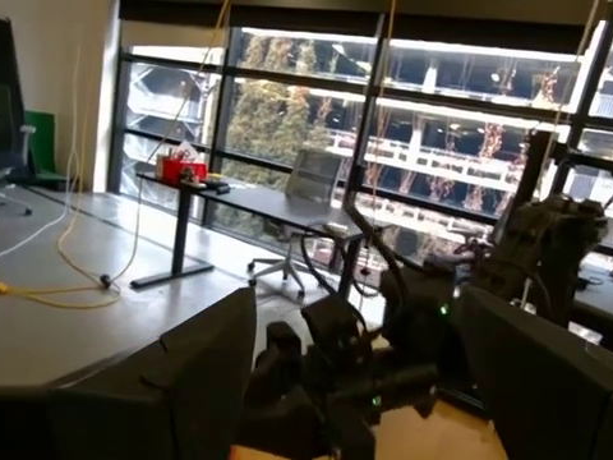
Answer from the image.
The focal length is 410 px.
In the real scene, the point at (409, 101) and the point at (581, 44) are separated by 1165 mm, point to point.
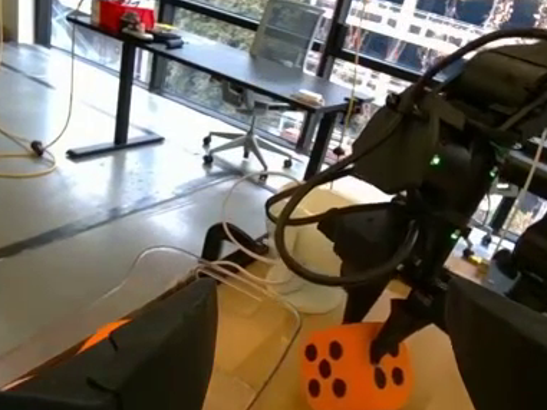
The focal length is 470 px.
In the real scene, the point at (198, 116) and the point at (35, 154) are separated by 1472 mm, point to point.
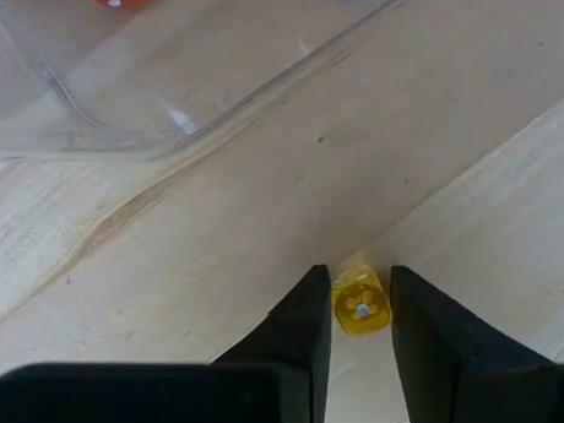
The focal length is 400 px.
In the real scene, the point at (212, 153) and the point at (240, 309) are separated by 45 mm, point to point.
